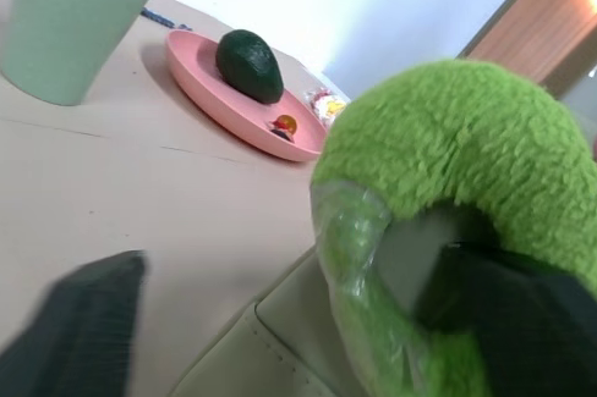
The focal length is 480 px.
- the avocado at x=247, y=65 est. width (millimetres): 51
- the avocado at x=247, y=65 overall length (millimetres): 74
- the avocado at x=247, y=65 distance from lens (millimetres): 461
